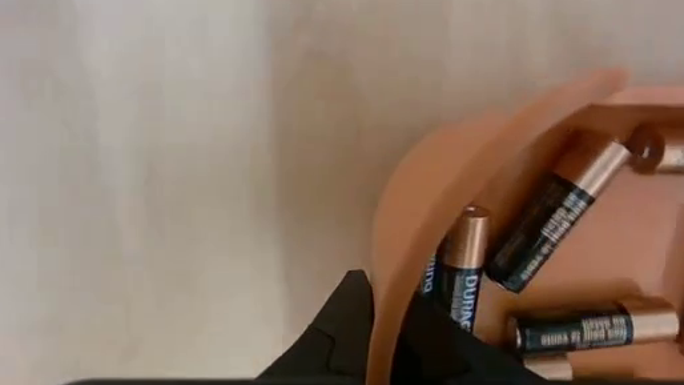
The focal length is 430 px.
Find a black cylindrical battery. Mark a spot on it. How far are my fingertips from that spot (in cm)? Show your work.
Where the fingertips would meet: at (378, 291), depth ≈ 11.0 cm
Black cylindrical battery: at (582, 173), depth ≈ 11.5 cm
Forward = object depth − fingertip depth = 11.5 − 11.0 = 0.5 cm
Right of the fingertips ≈ 5.5 cm
Down from the fingertips ≈ -3.0 cm
Total distance = √(forward² + right² + down²) = √(0.5² + 5.5² + (-3.0)²) = 6.3 cm
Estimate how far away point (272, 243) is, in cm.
12.6
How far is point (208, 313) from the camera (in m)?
0.132
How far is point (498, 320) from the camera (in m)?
0.135
